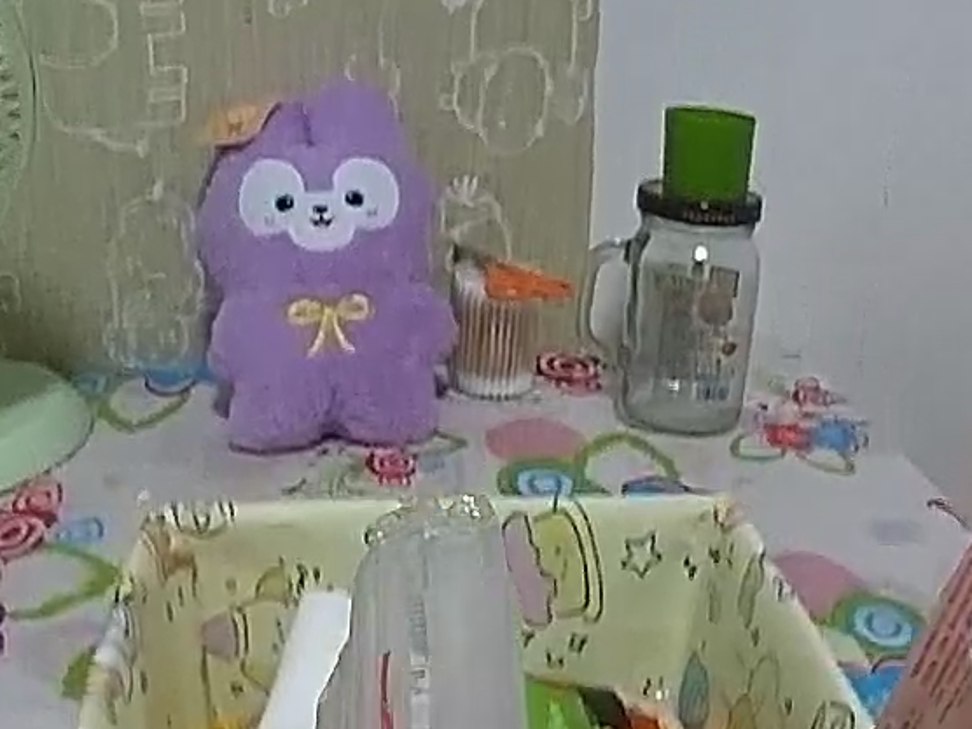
If a tool must reach the purple plush from the side not facing the green lid, is that left or right, from the camera's view?

left

Suppose the image were accidentally flipped horizontally. Would the green lid then show up to the left or right of the purple plush?

left

